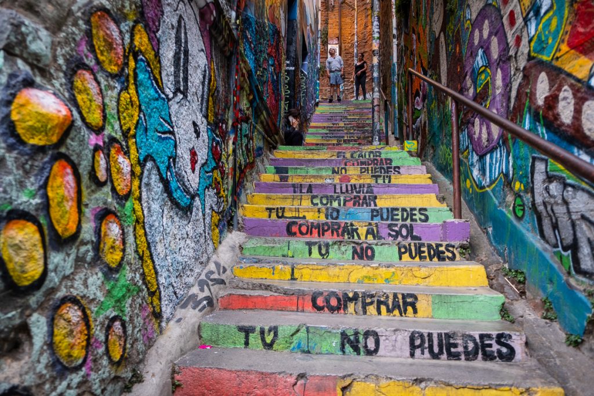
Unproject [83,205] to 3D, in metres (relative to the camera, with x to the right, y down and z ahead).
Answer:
(-0.90, 0.03, 1.45)

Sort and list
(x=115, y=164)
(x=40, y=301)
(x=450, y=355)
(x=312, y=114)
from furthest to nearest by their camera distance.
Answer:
(x=312, y=114) > (x=450, y=355) > (x=115, y=164) > (x=40, y=301)

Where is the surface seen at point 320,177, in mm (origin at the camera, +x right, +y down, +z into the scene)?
(294, -261, 4309)

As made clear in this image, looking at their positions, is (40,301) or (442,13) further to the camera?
(442,13)

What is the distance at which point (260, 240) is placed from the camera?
10.4ft

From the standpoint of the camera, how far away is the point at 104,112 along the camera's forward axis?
1.60 m

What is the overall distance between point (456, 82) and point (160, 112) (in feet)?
10.5

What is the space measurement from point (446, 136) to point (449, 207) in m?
0.96

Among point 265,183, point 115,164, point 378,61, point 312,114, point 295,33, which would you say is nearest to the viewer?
point 115,164

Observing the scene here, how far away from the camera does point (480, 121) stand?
10.4 ft

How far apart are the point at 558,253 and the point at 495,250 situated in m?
0.76

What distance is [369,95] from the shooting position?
637 inches

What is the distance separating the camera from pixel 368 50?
1867 centimetres

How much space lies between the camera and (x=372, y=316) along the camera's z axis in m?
2.34

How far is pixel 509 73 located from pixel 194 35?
95.7 inches

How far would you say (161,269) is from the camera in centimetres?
204

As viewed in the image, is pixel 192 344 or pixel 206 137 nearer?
pixel 192 344

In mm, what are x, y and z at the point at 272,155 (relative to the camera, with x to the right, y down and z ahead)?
(-367, -654, 5246)

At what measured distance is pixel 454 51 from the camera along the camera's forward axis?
152 inches

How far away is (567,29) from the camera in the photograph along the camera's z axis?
6.48 feet

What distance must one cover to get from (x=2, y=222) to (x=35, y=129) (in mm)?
340

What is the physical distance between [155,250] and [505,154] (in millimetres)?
2634

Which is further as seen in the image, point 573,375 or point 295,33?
point 295,33
